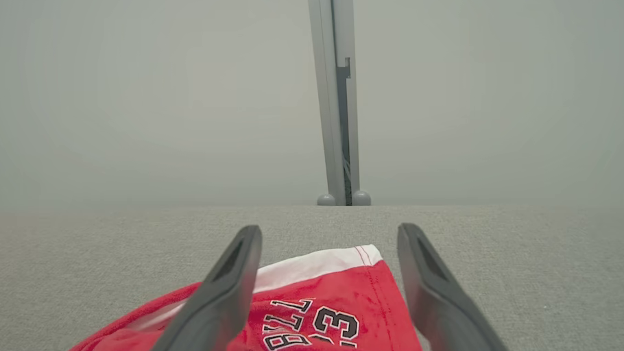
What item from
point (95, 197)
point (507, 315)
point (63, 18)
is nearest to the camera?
point (507, 315)

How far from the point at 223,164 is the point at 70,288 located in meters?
0.457

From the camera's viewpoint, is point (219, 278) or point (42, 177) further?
point (42, 177)

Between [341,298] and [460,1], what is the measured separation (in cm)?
52.1

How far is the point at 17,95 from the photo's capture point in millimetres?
747

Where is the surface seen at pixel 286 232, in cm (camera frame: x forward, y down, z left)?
(35.4, 6.1, 2.8)

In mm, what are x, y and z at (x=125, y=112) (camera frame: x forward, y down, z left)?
(722, -130, 386)

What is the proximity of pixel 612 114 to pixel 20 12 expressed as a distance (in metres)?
1.098

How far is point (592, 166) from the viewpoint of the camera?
597 mm

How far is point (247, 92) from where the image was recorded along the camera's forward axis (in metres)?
0.661

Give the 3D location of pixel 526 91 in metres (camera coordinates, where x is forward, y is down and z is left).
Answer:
(0.573, -0.144, -0.366)

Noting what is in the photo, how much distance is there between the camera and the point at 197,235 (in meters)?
0.368

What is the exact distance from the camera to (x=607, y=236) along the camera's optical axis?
0.299m

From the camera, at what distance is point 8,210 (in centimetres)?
89.6

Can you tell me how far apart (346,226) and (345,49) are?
375 millimetres

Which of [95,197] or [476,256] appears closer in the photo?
[476,256]

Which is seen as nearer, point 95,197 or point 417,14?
point 417,14

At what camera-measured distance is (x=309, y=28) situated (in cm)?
59.9

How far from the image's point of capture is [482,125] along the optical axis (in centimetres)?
61.1

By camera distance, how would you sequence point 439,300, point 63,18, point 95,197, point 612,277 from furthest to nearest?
point 95,197 → point 63,18 → point 612,277 → point 439,300

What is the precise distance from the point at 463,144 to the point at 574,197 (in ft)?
0.806

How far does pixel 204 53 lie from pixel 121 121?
0.811 feet

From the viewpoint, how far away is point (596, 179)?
60.6cm
